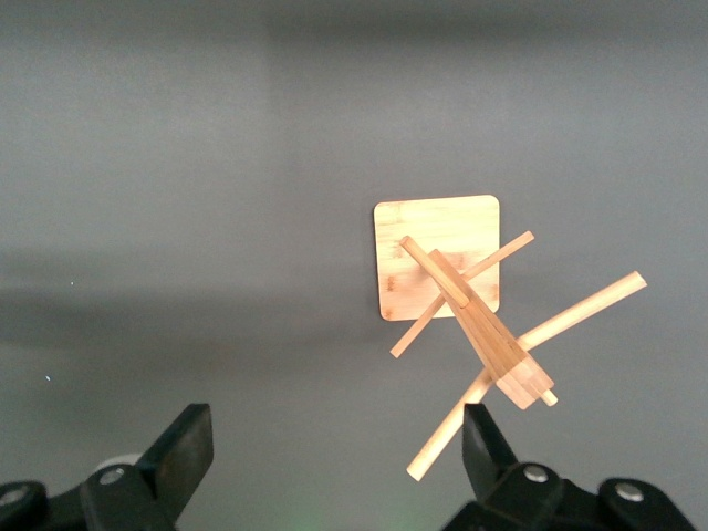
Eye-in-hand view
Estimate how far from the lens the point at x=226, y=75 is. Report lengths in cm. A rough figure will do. 53 centimeters
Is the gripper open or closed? The gripper is open, with its two fingers held well apart.
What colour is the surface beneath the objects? The surface is grey.
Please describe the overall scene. Several pale wooden pieces, including rods, a tapered block and a square board with rounded corners, lie in an overlapping arrangement on a plain surface. Two black gripper fingers extend into view from the bottom edge. The remainder of the surface is largely empty, with soft shadows and a few tiny white specks.
